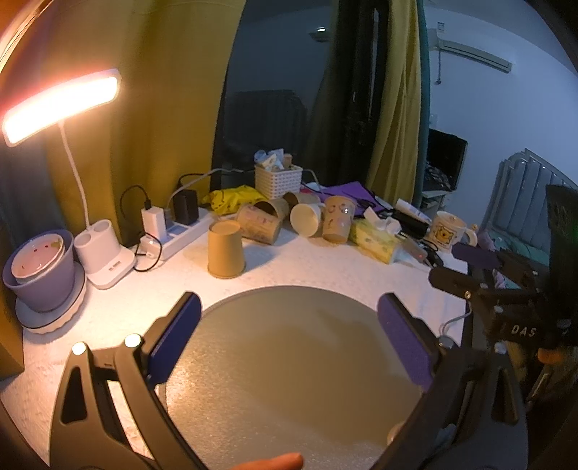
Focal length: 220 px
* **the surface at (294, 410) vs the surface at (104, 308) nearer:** the surface at (294, 410)
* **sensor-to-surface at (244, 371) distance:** 21.2 cm
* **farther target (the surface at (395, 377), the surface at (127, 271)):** the surface at (127, 271)
